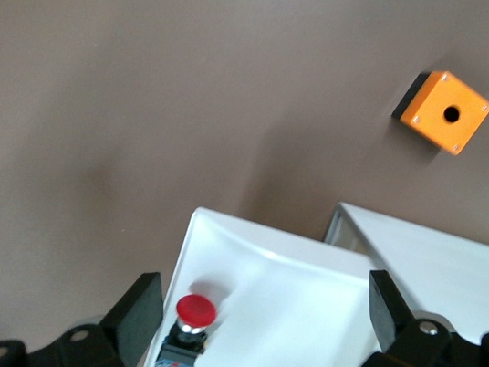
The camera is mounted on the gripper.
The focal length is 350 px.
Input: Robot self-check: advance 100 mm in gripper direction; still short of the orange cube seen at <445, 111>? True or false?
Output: true
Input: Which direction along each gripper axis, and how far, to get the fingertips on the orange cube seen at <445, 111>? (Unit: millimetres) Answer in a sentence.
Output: It's 206 mm to the right, 74 mm up and 275 mm forward.
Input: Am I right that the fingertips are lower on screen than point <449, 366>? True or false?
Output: False.
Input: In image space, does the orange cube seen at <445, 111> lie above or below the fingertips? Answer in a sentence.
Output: In the image, the orange cube seen at <445, 111> is above the fingertips.
